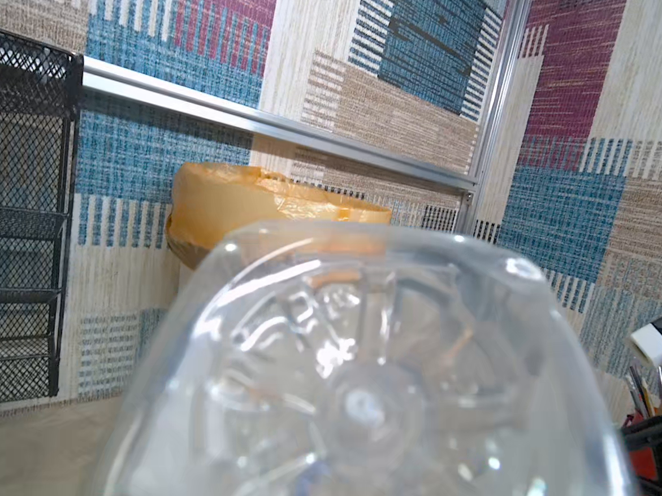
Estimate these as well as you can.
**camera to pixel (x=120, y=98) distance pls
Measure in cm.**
47.3 cm.

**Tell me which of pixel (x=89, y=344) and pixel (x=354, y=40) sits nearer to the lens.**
Pixel (x=89, y=344).

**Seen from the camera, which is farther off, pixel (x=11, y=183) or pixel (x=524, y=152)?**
Pixel (x=524, y=152).

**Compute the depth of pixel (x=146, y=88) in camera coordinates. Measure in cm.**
45.9 cm.

